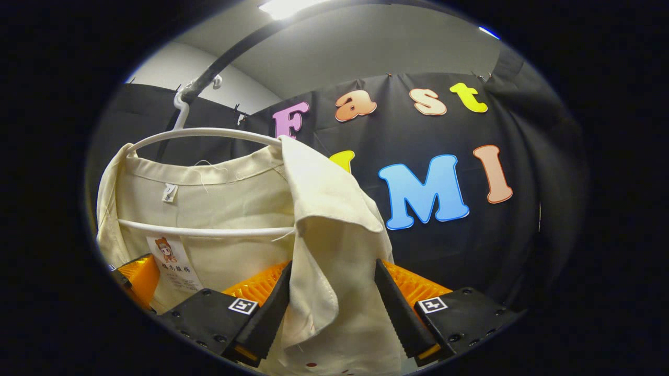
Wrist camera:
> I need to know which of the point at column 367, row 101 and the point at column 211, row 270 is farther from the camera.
the point at column 367, row 101
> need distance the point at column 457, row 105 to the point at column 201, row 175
1009 mm
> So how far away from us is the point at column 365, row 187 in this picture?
667 mm
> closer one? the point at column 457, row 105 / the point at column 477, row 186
the point at column 477, row 186
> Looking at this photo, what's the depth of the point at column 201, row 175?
115 mm
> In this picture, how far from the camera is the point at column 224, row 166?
125 mm
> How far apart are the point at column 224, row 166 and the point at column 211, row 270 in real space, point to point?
109 mm
